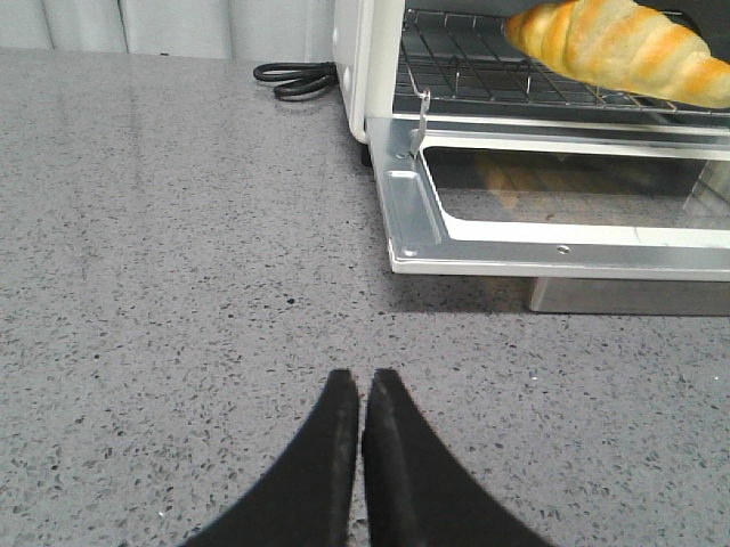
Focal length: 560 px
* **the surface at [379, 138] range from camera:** 14.1 in
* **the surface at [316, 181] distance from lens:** 15.4 in
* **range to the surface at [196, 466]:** 7.9 in
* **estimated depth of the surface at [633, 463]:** 8.5 in
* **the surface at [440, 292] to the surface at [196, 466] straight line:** 5.8 in
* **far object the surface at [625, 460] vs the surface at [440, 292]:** The surface at [440, 292]
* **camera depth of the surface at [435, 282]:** 11.9 in
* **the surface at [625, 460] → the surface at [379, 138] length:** 8.9 in
